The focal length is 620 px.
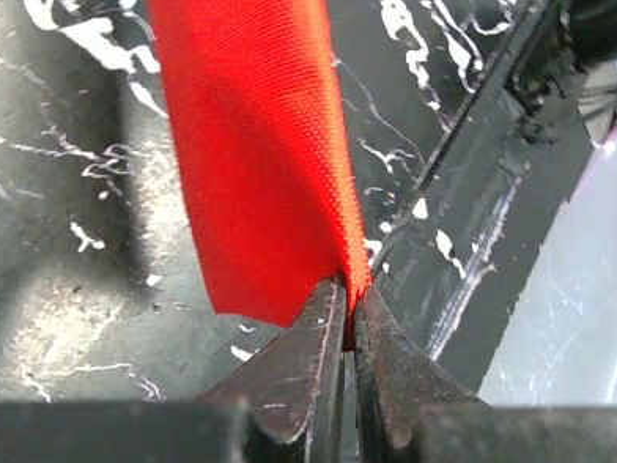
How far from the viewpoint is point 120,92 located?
27.5 cm

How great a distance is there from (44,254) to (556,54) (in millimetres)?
390

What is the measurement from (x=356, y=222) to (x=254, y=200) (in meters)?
0.03

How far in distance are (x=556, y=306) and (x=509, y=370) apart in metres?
0.07

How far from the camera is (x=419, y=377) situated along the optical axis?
8.8cm

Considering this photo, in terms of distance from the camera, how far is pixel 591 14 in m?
0.44

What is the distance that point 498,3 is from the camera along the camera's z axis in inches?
16.97

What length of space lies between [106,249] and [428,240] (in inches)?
7.82

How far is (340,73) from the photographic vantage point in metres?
0.35

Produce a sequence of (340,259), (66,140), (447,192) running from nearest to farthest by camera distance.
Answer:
(340,259) < (66,140) < (447,192)

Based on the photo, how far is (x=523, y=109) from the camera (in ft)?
1.46

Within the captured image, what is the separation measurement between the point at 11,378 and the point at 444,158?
27.2 cm

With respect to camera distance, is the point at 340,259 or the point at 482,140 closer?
the point at 340,259

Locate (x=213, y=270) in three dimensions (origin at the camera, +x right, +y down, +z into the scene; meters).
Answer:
(-0.027, 0.011, 0.184)

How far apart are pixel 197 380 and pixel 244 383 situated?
0.22 meters

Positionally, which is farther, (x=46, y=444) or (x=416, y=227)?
(x=416, y=227)

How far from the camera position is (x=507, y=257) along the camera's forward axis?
42.8 cm

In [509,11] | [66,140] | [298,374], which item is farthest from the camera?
[509,11]

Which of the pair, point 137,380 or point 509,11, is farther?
point 509,11

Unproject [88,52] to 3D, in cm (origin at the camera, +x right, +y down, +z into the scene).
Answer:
(-9.3, -7.6, 26.8)

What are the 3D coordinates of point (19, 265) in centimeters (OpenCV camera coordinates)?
(-11.3, 1.3, 25.1)

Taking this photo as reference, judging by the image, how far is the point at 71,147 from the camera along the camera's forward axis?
26.3 cm

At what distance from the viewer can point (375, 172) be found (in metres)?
0.36
